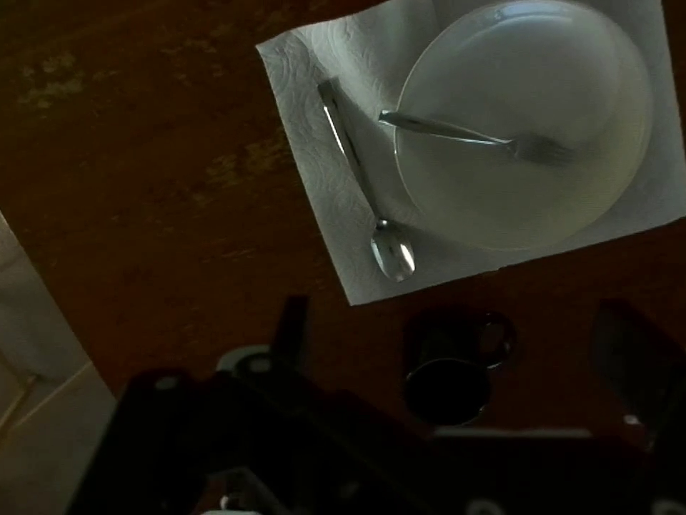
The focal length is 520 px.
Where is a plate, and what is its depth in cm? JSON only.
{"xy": [519, 204], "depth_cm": 50.1}
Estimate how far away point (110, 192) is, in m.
0.544
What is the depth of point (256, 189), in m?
0.530
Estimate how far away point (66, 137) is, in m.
0.525
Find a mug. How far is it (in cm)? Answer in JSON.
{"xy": [447, 390], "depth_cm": 51.9}
